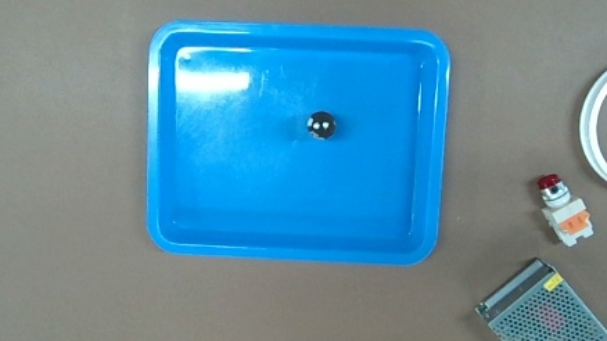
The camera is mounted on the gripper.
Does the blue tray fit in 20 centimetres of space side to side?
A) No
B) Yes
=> A)
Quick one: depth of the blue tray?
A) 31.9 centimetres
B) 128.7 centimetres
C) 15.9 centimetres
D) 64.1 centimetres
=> D)
